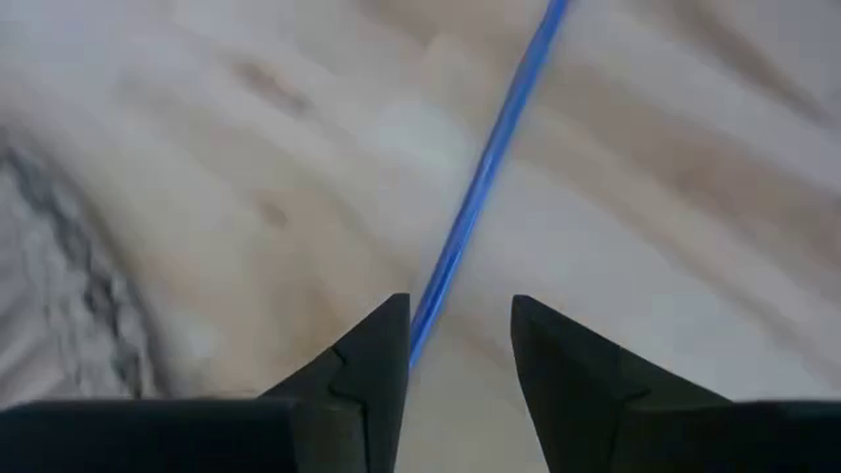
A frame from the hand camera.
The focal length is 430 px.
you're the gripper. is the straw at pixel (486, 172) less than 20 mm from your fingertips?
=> no
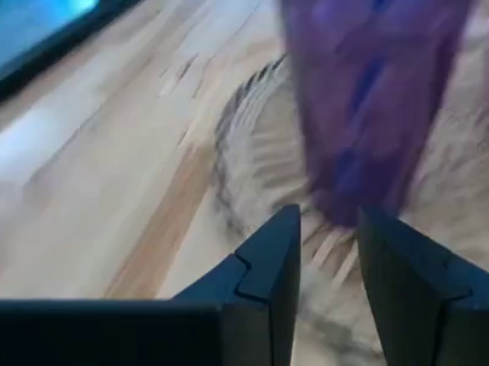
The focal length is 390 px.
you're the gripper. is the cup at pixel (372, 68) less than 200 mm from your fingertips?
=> yes
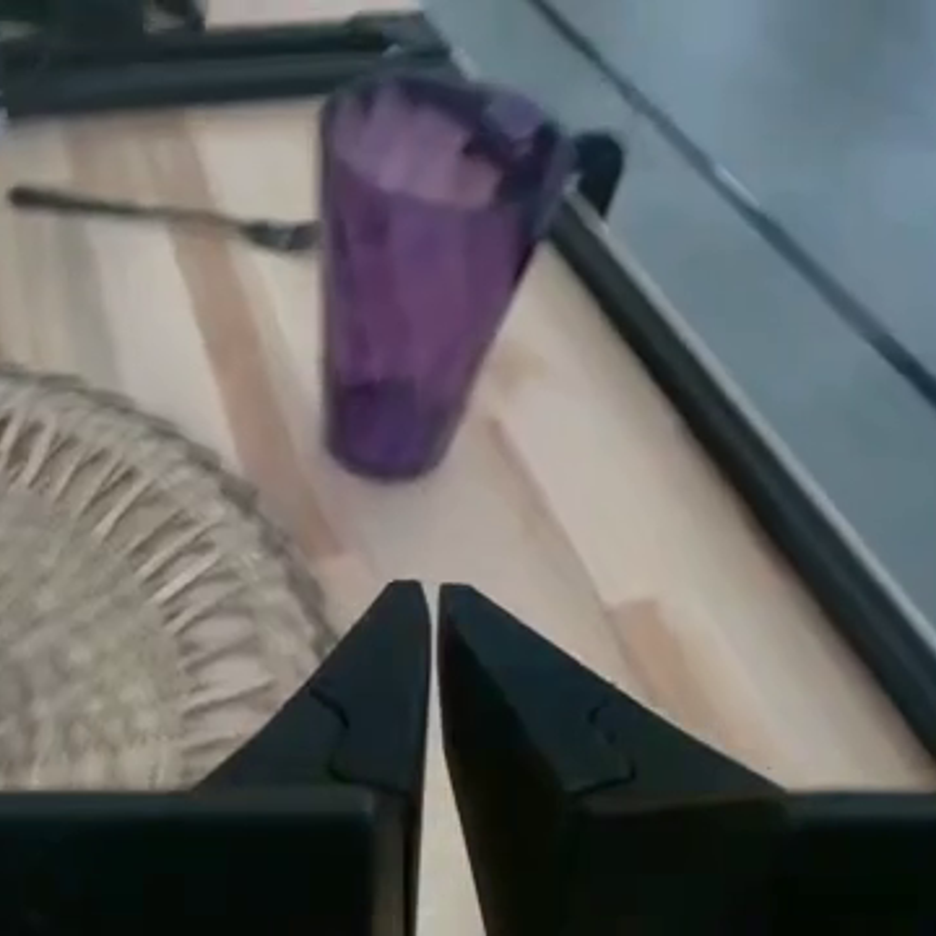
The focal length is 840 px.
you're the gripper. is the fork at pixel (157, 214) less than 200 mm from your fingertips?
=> no
